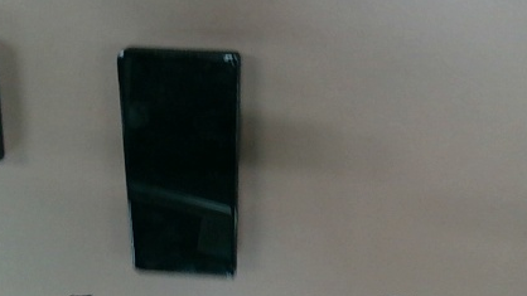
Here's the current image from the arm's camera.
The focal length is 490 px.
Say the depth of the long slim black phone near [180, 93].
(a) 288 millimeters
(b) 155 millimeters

(a)

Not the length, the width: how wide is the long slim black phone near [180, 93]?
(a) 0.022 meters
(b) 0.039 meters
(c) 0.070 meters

(c)

